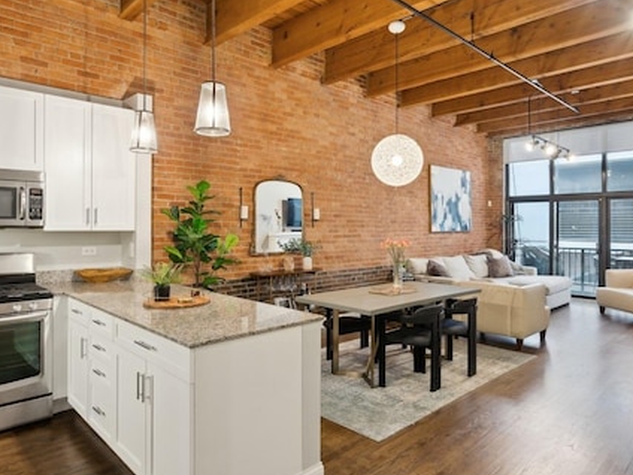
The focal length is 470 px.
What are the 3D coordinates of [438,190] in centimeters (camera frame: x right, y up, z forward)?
(203, 79, 787)

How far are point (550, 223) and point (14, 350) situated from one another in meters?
8.77

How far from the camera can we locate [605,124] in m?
8.07

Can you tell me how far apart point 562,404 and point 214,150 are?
382 cm

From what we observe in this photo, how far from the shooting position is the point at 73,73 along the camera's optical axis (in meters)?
3.92

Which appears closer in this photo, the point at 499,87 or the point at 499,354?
the point at 499,354

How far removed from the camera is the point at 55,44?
381cm

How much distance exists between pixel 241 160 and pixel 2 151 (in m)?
2.18

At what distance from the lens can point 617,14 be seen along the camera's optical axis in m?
4.21

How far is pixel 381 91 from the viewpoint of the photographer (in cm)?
627

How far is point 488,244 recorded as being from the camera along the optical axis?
945 cm

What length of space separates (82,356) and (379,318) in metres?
2.39

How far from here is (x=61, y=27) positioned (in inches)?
151

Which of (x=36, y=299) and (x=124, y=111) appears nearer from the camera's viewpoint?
(x=36, y=299)

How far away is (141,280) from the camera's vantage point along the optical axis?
13.4 feet

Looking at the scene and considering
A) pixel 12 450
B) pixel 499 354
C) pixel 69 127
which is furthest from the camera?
pixel 499 354

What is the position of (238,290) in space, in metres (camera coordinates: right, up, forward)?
(-0.82, -0.55, 4.99)

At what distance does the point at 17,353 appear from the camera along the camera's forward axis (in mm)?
3310

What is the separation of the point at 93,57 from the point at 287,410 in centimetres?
336

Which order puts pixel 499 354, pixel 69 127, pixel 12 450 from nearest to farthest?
pixel 12 450 < pixel 69 127 < pixel 499 354

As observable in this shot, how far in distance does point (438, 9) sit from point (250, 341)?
13.0 feet

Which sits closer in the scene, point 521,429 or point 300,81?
point 521,429

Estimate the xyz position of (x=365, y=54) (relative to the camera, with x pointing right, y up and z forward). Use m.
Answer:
(0.56, 2.12, 5.41)
